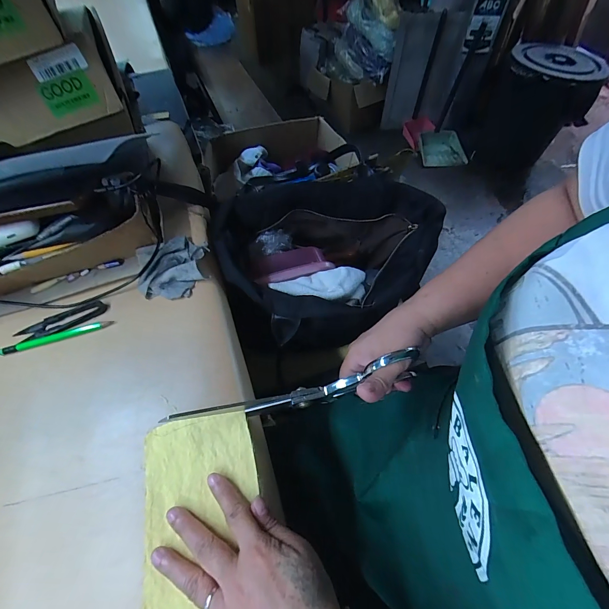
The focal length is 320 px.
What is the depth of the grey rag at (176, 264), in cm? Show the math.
Opposite edges: (136, 251), (208, 251)
Physical size parallel to the image plane: about 8.8 cm
Size in pixels = 208 - 136 = 72 px
Distance = focal length * physical size / size in pixels = 320 * 8.8 / 72 = 39.1 cm
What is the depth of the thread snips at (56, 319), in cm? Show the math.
Opposite edges: (14, 336), (102, 301)
Physical size parallel to the image plane: about 10.8 cm
Size in pixels = sqrt((102 - 14)^2 + (336 - 301)^2) = 95 px
Distance = focal length * physical size / size in pixels = 320 * 10.8 / 95 = 36.4 cm
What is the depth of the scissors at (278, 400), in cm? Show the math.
Opposite edges: (162, 423), (419, 351)
Physical size parallel to the image plane: about 25.1 cm
Size in pixels = sqrt((419 - 162)^2 + (423 - 351)^2) = 267 px
Distance = focal length * physical size / size in pixels = 320 * 25.1 / 267 = 30.1 cm
